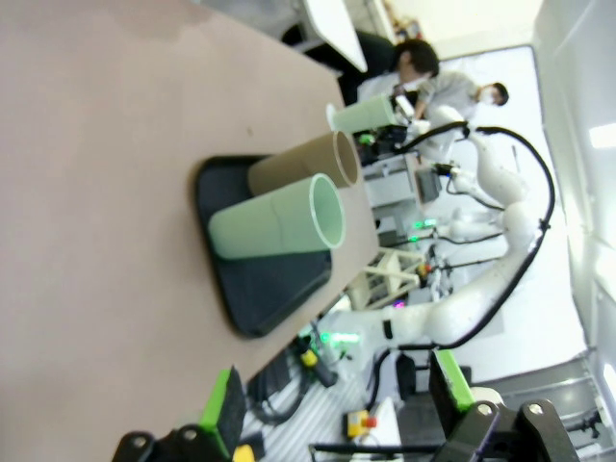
From the camera, how far is the point at (367, 372)? [millimetres] Number only.
Answer: 1233
closer one? the point at (517, 273) / the point at (88, 60)
Answer: point at (88, 60)
Can you measure the point at (339, 141) to the point at (88, 60)? [millimetres] Number only.
Answer: 368
From the camera, how far is the point at (72, 220)? [millimetres] Number only.
Answer: 278
Is the point at (339, 141) in excess of 800 mm from the lens?
Answer: no
How much distance separates the camera from the point at (580, 90)? [millimetres] Number only.
Answer: 2210
Report the depth value at the point at (230, 342). [millimetres] Number only.
Answer: 444
How far are the point at (230, 342) and the point at (580, 90) from each other? [millimetres] Number only.
Answer: 3349
